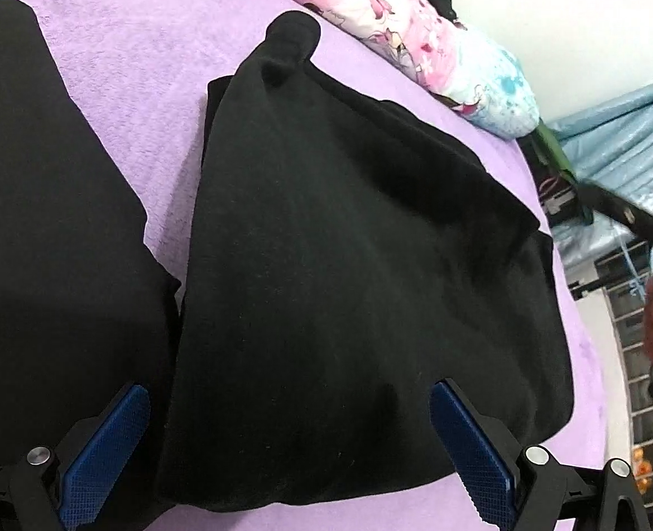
If you measured from the camera, how much farther would pixel x=385, y=53 be than pixel x=145, y=56 in centimetres? Leave out the unit.
39
If you measured from the camera, how much farther would pixel x=469, y=205 be than pixel x=28, y=250 in centimetres? Leave out the unit.
20
If you measured from the camera, how much farther would pixel x=421, y=38 be than pixel x=435, y=158 in centimetres? Leave out the unit.
38
Determine the distance from pixel x=145, y=56 to pixel x=435, y=158. Report lengths in centimetres. Leave out the unit.
27
